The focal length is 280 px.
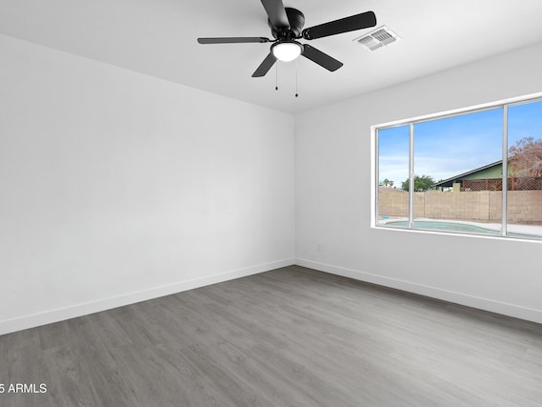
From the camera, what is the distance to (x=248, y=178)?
4.72 metres

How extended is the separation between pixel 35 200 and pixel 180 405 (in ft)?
8.33

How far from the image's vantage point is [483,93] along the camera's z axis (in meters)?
3.05

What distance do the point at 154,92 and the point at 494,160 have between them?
4.27 meters

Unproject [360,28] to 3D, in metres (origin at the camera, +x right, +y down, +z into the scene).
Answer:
(0.66, -1.28, 2.02)

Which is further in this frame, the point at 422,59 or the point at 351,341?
the point at 422,59

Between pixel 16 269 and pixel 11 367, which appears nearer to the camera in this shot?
pixel 11 367

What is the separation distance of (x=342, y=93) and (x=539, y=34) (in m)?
2.19

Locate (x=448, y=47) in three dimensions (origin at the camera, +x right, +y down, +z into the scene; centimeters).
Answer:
(182, -160, 280)

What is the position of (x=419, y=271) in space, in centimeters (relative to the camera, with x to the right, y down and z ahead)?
(198, 90, 364)

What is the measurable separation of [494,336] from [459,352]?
0.54 metres

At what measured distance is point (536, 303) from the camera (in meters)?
2.76

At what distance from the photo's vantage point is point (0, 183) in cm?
282

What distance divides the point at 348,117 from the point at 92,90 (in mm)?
3451

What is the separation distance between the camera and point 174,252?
3.92 metres

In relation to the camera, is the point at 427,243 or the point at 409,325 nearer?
the point at 409,325

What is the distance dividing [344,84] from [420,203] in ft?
6.47

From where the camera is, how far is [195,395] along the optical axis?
1.90 meters

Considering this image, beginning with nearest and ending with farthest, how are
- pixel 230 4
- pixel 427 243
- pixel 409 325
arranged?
1. pixel 230 4
2. pixel 409 325
3. pixel 427 243

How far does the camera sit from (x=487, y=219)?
3245mm

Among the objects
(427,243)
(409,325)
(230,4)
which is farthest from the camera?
(427,243)

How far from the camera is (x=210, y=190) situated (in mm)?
4283

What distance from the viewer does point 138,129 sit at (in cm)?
360
